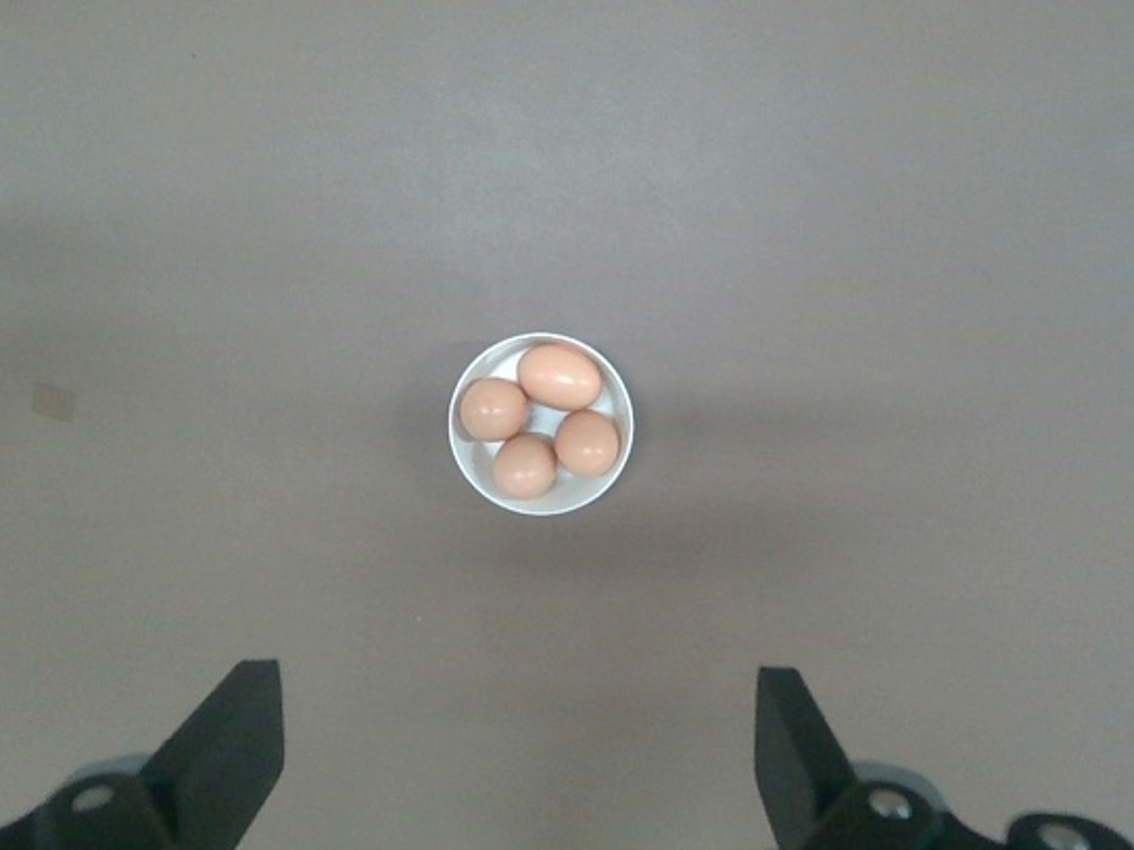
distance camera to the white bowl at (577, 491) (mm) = 534
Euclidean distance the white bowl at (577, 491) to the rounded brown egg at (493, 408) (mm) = 78
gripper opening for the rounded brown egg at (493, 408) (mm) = 45
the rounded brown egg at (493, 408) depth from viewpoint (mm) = 519
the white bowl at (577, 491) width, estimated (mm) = 121
